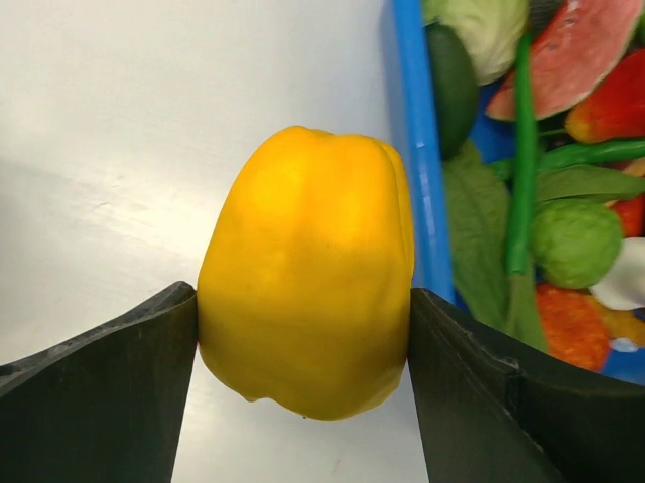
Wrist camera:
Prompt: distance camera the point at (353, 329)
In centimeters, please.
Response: About 11.8 centimeters.

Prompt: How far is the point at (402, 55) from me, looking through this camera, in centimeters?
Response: About 26.2 centimeters.

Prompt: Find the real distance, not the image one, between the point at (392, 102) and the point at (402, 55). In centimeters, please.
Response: About 11.2 centimeters.

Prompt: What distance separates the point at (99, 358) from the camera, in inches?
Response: About 3.2 inches.

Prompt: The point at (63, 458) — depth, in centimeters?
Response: About 6.7 centimeters.

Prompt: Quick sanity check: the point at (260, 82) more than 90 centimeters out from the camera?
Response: No.

